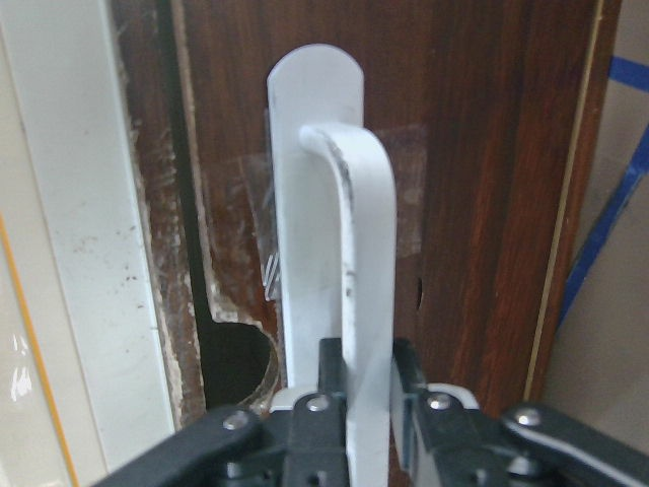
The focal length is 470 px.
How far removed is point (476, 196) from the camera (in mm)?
208

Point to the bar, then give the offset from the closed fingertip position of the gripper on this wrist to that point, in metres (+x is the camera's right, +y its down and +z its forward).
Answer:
(350, 255), offset (-0.007, -0.035, -0.037)

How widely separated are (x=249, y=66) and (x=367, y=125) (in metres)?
0.051

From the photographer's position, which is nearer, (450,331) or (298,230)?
(298,230)

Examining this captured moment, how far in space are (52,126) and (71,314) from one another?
0.063 metres

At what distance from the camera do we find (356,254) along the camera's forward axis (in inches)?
4.79

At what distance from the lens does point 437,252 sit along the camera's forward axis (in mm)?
210

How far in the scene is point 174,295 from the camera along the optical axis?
0.543 ft

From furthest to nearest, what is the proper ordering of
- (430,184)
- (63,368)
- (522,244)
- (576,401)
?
(576,401) > (522,244) > (430,184) > (63,368)

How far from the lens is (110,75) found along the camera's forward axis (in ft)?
0.459

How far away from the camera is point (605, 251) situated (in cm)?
23.2

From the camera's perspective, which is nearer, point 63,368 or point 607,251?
point 63,368

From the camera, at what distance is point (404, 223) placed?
19.7 centimetres

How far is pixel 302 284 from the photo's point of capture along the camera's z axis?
0.489 feet

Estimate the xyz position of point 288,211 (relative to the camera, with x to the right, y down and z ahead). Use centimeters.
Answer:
(-1.3, -0.9, 14.2)

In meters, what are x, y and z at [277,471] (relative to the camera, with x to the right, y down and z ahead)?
(-0.009, 0.038, 0.079)

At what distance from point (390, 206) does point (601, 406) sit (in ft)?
0.675

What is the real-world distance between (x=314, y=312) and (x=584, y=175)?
0.160m
